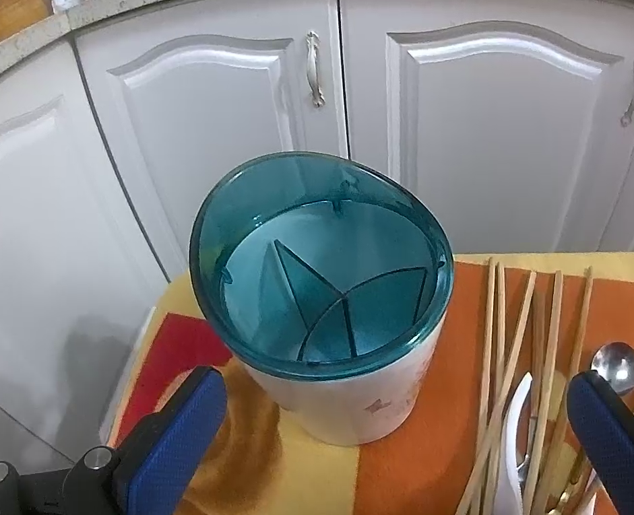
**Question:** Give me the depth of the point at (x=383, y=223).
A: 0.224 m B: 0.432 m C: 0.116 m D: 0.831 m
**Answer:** A: 0.224 m

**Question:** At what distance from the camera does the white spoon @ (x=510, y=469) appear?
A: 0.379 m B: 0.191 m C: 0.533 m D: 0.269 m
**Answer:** B: 0.191 m

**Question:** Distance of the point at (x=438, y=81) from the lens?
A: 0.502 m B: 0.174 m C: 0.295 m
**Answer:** A: 0.502 m

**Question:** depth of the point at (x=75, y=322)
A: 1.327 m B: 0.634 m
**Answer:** B: 0.634 m

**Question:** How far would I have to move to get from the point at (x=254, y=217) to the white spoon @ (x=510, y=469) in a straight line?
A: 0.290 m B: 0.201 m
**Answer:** B: 0.201 m

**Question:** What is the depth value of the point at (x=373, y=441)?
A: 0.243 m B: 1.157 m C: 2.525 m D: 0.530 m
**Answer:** A: 0.243 m

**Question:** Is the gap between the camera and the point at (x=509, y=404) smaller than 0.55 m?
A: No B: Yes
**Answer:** B: Yes

